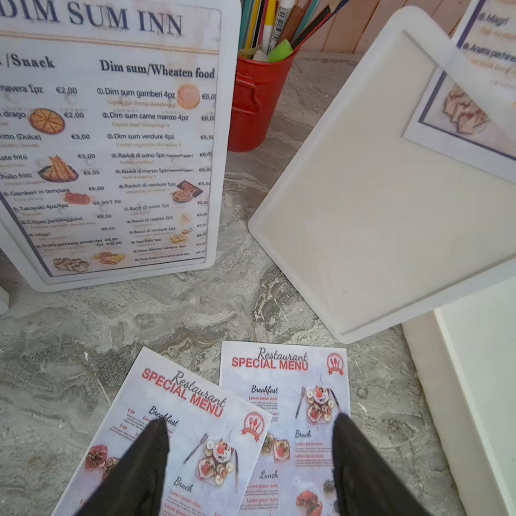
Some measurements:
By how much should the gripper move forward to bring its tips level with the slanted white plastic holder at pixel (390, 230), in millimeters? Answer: 145 mm
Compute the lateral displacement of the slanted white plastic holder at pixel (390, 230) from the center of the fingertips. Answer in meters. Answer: right: 0.107 m
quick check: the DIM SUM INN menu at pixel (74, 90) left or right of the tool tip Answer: left
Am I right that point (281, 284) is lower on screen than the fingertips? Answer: no
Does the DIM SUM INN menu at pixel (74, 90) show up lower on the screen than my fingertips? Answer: no
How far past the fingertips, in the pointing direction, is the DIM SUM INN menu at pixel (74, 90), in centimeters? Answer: 10.9 cm
